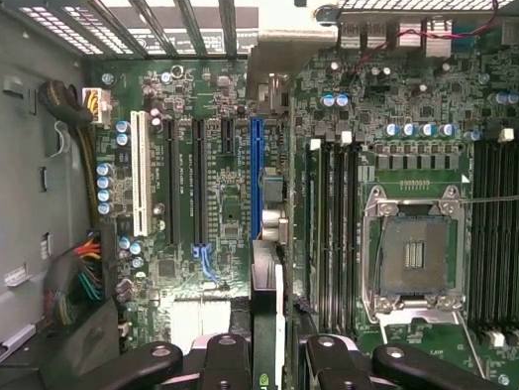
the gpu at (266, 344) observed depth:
0.125 m
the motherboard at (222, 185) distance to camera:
0.281 m
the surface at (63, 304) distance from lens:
0.216 m
